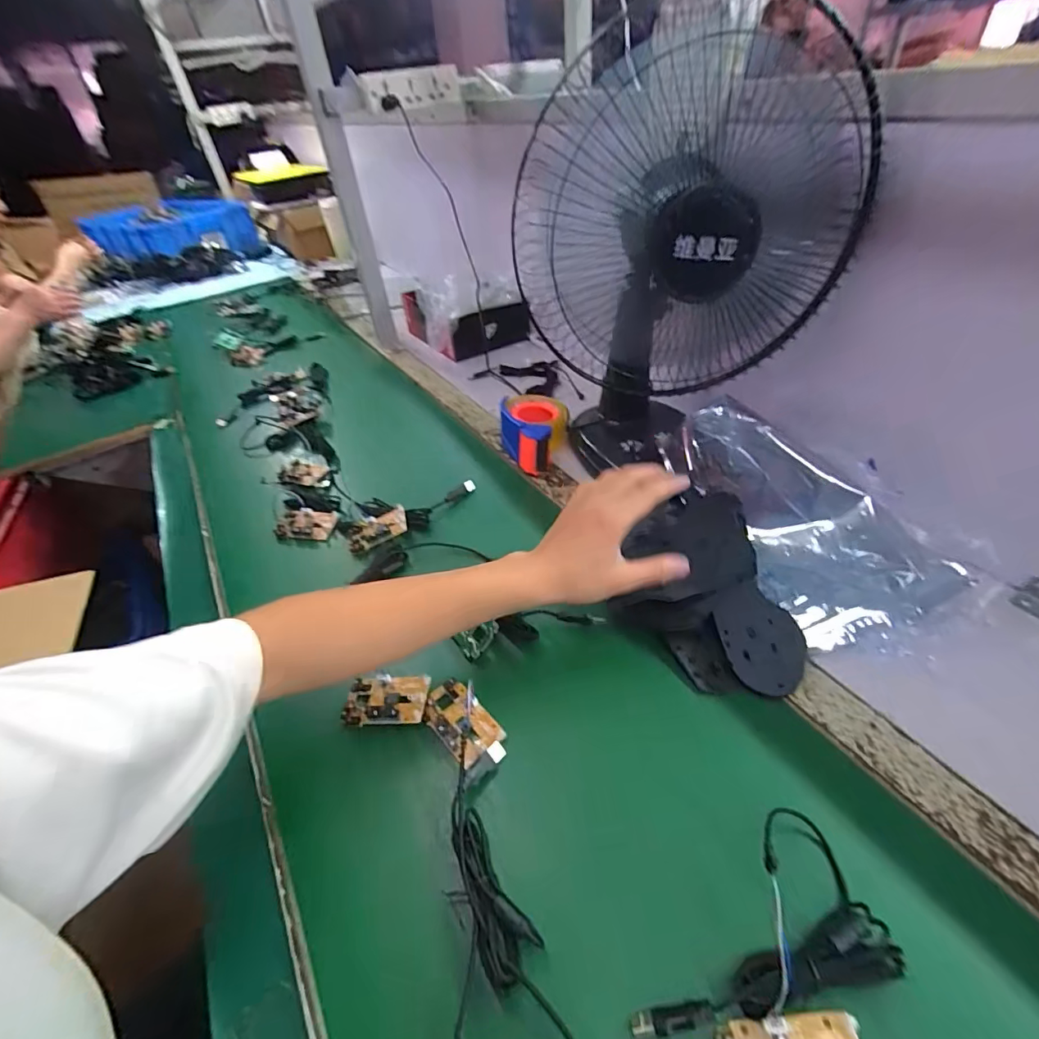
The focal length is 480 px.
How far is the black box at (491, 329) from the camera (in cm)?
104.8
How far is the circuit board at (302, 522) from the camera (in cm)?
65.5
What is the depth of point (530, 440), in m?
0.699
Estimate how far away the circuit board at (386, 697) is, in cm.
44.6
